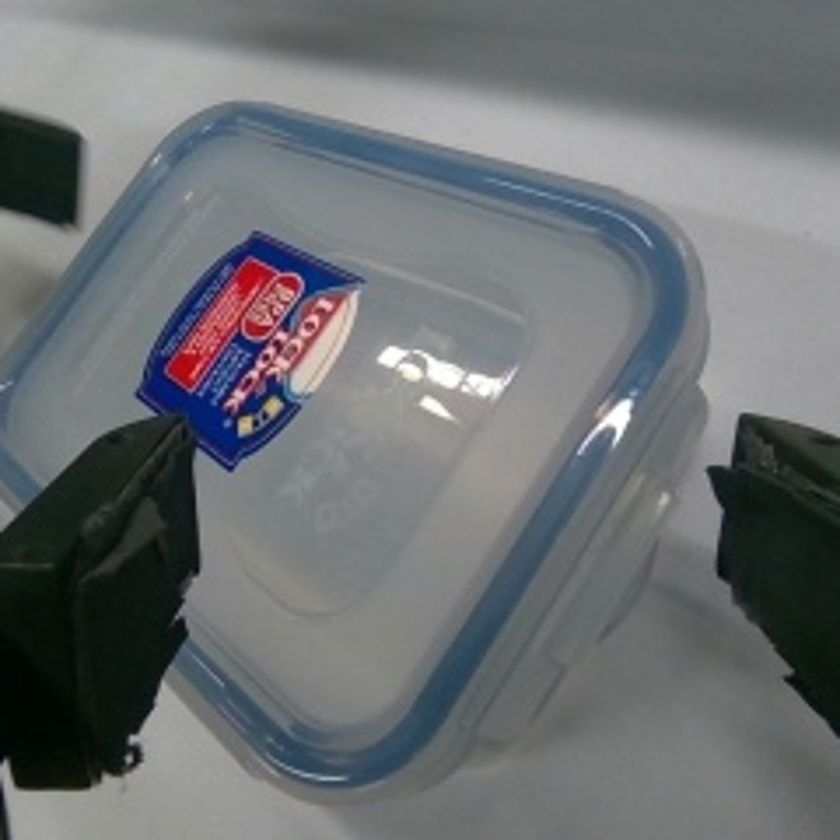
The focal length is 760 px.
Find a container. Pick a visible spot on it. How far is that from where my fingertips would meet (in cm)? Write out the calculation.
Where the fingertips would meet: at (453, 478), depth ≈ 11.2 cm
Container: at (355, 435), depth ≈ 11.0 cm
Ahead = object depth - fingertip depth = 11.0 - 11.2 = -0.2 cm
Right of the fingertips ≈ -1.4 cm
Down from the fingertips ≈ -0.6 cm
Straight-line distance = √(ahead² + right² + down²) = √((-0.2)² + (-1.4)² + (-0.6)²) = 1.5 cm
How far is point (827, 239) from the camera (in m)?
0.143
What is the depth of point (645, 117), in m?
0.173
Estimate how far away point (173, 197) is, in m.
0.156
